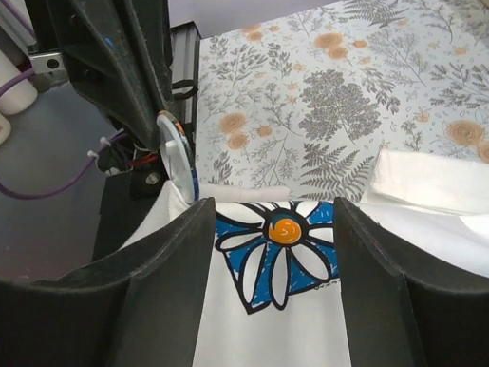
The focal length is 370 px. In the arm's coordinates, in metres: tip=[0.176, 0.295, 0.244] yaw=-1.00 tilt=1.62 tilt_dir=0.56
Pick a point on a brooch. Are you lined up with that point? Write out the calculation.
Brooch: pixel (178, 158)
Going straight down, the gripper lands at: (295, 263)
Gap right in the picture ≈ -0.039 m
Gap up in the picture ≈ 0.021 m
Picture right, in the arm's axes = (cos(yaw), sin(yaw)) = (cos(-1.00), sin(-1.00)) = (0.540, -0.841)
Picture up, in the arm's axes = (-sin(yaw), cos(yaw)) = (0.841, 0.540)
Move = gap right × picture right + gap up × picture up = -0.039 × (0.540, -0.841) + 0.021 × (0.841, 0.540) = (-0.003, 0.044) m
New position = tip + move = (0.176, 0.295) + (-0.003, 0.044) = (0.173, 0.339) m
Length of the move = √((-0.003)² + 0.044²) = 0.044 m
Lined up (within 0.02 m)? 0.044 ≥ 0.02, so no
